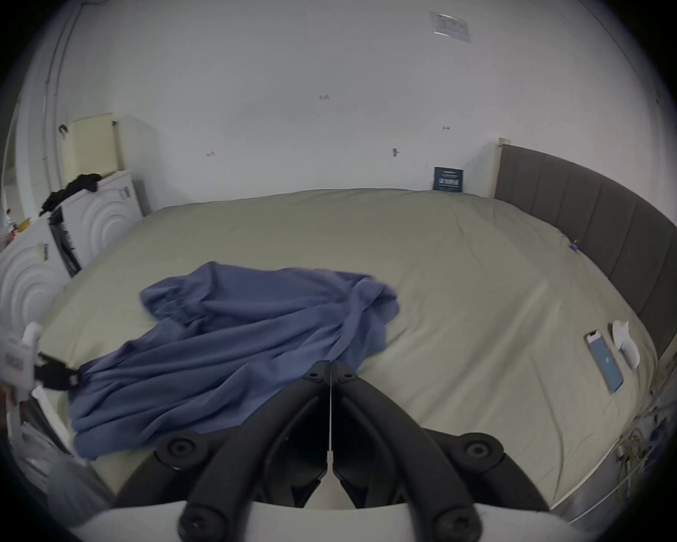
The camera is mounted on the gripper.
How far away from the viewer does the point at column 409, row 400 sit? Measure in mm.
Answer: approximately 202 millimeters
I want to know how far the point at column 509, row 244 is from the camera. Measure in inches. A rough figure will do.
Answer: approximately 19 inches
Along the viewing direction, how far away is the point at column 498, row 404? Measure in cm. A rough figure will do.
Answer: approximately 18 centimeters
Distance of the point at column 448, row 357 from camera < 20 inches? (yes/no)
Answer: yes
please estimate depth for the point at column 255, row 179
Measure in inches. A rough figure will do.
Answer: approximately 39 inches
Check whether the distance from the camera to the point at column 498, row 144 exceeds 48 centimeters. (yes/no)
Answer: yes
